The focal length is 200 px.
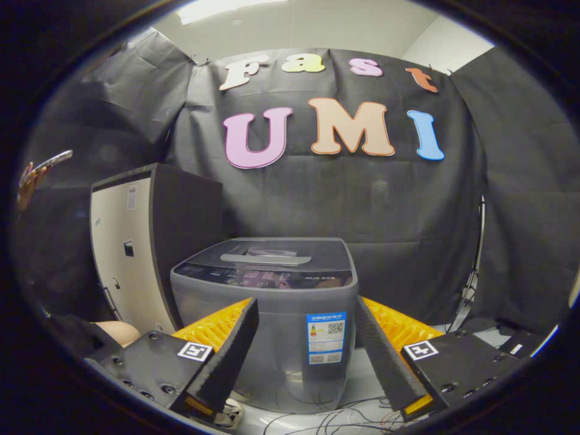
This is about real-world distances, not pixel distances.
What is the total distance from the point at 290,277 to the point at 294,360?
176mm

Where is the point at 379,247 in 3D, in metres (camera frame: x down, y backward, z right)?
(0.132, -0.704, 0.346)

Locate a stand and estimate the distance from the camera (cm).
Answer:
(476, 260), 64.2 cm

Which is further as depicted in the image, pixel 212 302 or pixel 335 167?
pixel 335 167

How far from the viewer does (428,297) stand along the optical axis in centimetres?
68.1

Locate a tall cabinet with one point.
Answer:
(132, 248)

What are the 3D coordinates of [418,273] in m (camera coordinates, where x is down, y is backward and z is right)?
(0.276, -0.684, 0.546)

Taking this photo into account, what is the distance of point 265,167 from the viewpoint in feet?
2.497

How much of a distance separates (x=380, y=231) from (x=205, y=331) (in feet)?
2.403

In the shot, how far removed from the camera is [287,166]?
29.32 inches

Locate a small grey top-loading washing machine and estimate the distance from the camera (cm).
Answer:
(277, 302), 25.3 cm

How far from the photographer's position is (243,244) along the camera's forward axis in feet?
1.898

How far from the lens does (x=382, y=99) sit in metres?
0.679

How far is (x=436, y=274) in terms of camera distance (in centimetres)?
67.2

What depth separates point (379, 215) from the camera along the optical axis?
702mm

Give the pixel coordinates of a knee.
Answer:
[116,332]

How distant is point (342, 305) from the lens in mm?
246

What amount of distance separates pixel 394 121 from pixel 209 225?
0.862 metres

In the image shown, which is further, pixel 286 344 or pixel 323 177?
pixel 323 177

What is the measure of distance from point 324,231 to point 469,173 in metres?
0.784
